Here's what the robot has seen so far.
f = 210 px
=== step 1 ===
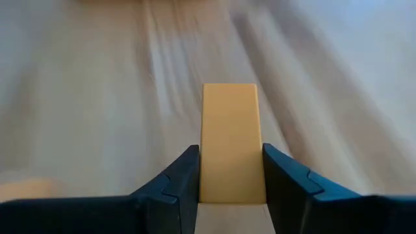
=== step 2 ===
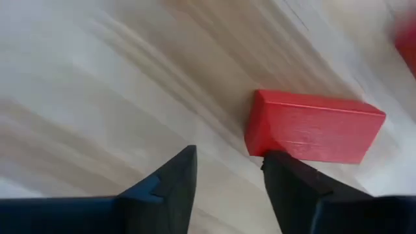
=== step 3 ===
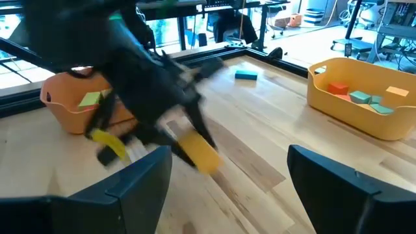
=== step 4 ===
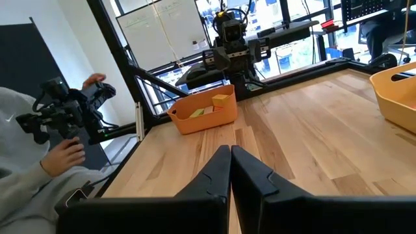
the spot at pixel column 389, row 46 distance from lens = 268 cm
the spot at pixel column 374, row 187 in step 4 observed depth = 27 cm
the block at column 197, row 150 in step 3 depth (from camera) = 26 cm
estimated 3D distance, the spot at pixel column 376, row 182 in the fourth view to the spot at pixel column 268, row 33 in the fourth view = 96 cm
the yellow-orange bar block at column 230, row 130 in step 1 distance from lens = 11 cm
